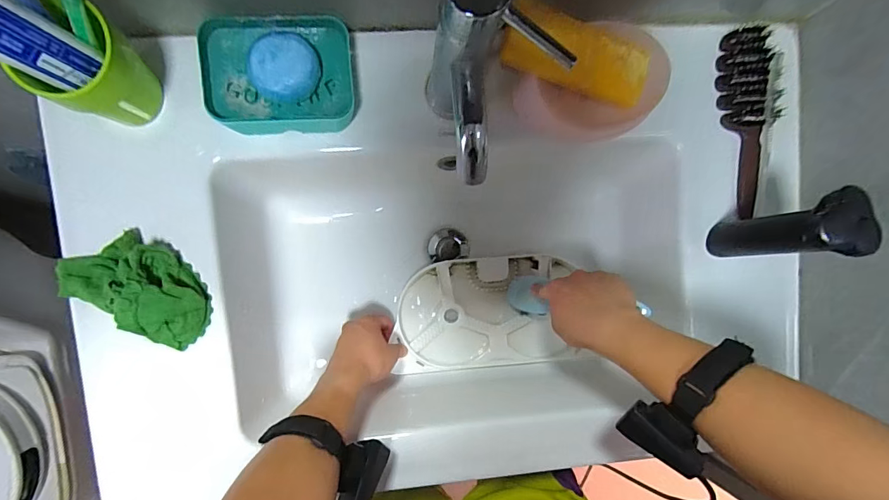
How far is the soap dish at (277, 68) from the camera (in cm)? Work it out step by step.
Edge pixels: (200, 75), (355, 75)
True span ≈ 15.1 cm
Apparent span = 355 - 200 = 155 px
Focal length ≈ 420 px
Depth = focal length · true span / apparent span = 420 · 15.1 / 155 = 40.9 cm
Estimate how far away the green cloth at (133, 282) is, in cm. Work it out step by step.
Edge pixels: (62, 258), (200, 337)
True span ≈ 15.6 cm
Apparent span = √((200 - 62)² + (337 - 258)²) = 159 px
Depth = focal length · true span / apparent span = 420 · 15.6 / 159 = 41.2 cm
